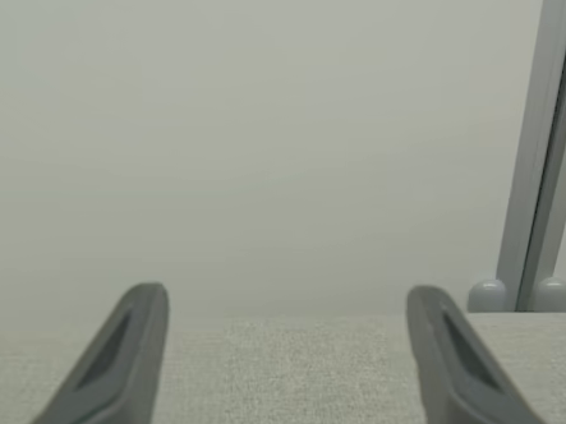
> Report the depth value at pixel (443, 156).
62.1 centimeters
> Looking at this photo, what's the depth of pixel (396, 165)?
62.4 centimeters
> Checking: how far is the grey post located at (556, 152) from my camera right now?
63.0 centimeters
> Estimate the true distance between pixel (546, 266) and the grey post located at (556, 152).
12.7 centimeters
> Any idea how far pixel (443, 156) is from pixel (396, 165)?
4.7 centimeters
